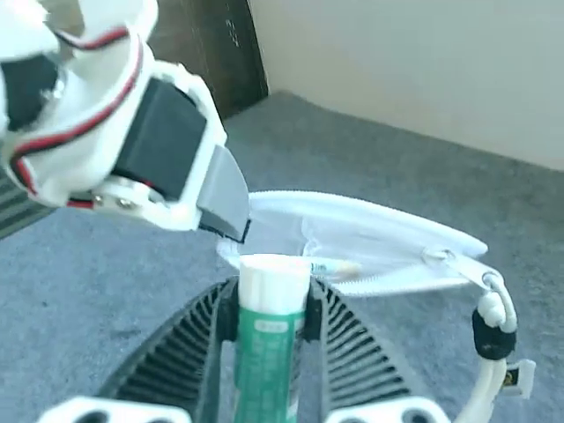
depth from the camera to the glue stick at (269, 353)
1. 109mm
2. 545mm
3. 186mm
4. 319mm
1. 109mm

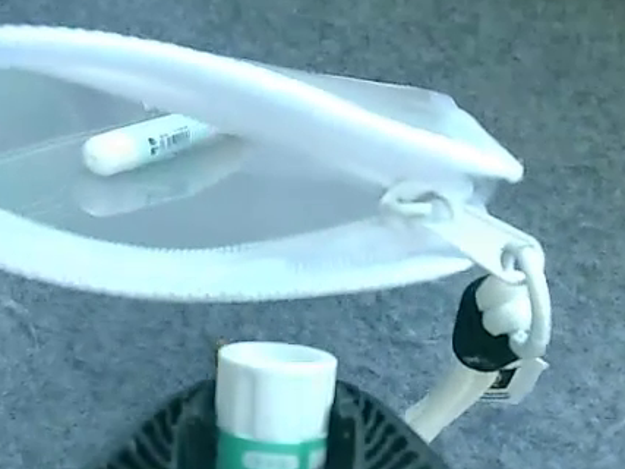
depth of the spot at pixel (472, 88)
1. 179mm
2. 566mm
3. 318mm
3. 318mm

